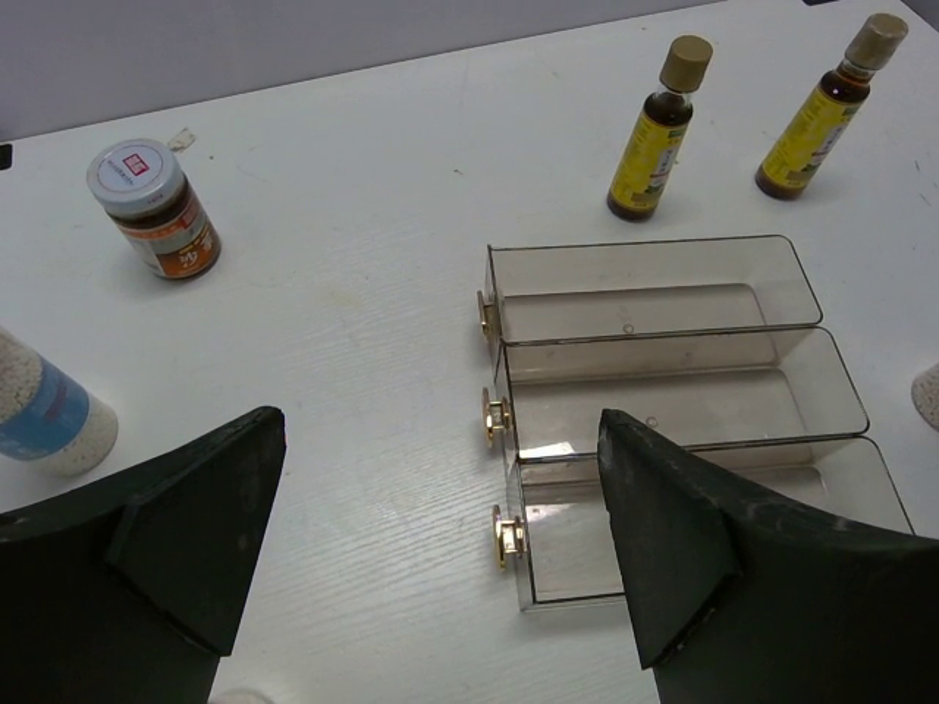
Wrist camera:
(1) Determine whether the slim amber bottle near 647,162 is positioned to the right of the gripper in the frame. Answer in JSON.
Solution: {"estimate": true}
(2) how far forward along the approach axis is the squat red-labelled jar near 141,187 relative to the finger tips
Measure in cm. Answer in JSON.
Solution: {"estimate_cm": 25.9}
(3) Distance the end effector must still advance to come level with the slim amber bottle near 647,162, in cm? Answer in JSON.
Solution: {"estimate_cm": 32.4}
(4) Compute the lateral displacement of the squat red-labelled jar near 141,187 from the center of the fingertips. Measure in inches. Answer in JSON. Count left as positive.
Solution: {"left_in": 8.5}
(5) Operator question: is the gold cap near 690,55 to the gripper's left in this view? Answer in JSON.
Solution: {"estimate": false}
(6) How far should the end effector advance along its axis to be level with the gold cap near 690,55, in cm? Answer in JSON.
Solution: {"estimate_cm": 31.7}
